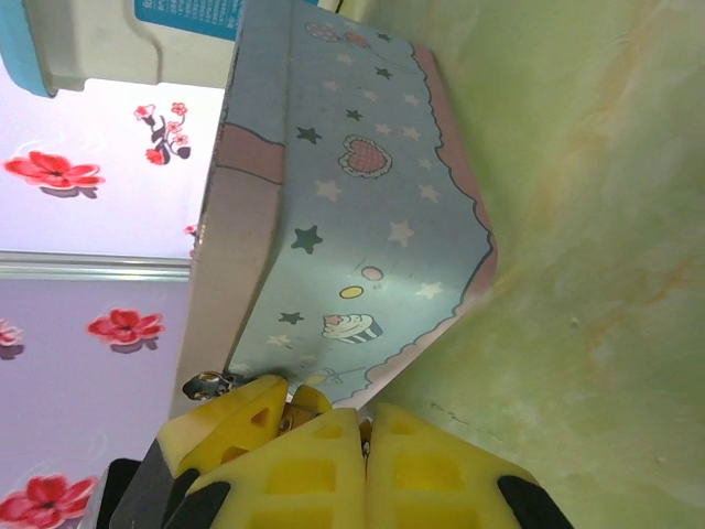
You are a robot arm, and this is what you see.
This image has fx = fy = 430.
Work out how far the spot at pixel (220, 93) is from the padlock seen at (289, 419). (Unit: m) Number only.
0.55
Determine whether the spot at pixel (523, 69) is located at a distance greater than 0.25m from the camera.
Nope
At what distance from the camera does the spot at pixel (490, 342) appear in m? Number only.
0.14
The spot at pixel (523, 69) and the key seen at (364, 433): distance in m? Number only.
0.12
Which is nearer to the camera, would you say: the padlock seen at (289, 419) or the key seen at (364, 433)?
key
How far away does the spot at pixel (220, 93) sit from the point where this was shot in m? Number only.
0.57
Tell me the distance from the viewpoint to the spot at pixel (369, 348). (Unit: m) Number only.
0.13
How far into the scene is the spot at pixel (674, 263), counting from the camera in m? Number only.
0.09
